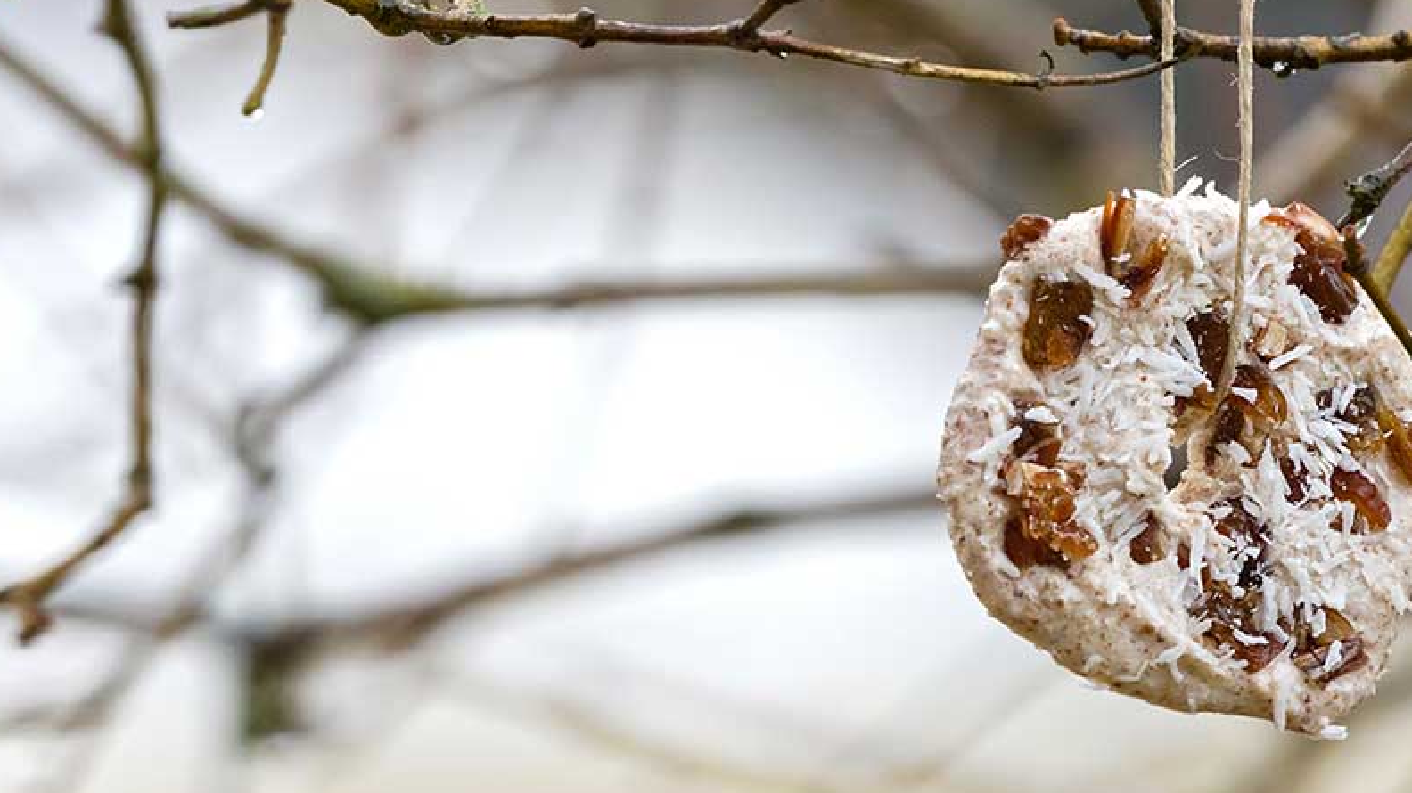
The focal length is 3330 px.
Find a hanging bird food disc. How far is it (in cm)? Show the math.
Position in the image: (1197, 458)
Edge pixels: (1047, 220), (1346, 711)
Size in the image = √((1346 - 1047)² + (711 - 220)²) = 575 px
Actual size ≈ 7.3 cm
Depth = focal length × actual size / size in the image = 3330 × 7.3 / 575 = 42.3 cm
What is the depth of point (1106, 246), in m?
0.42
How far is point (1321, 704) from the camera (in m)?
0.42
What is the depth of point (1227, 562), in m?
0.43
